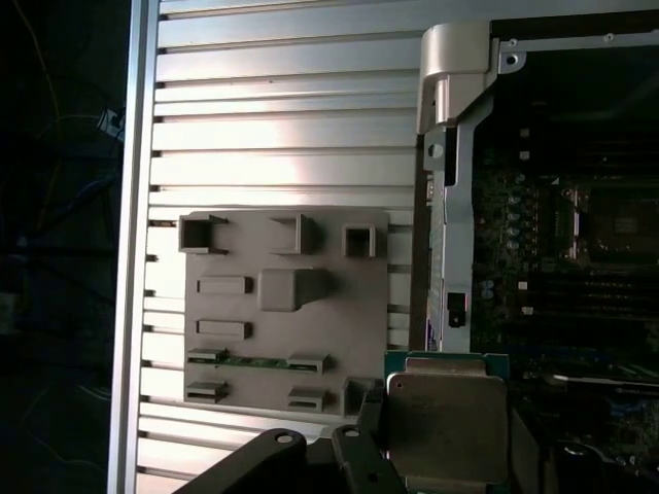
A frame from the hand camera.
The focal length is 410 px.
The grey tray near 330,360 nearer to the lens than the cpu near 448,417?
No.

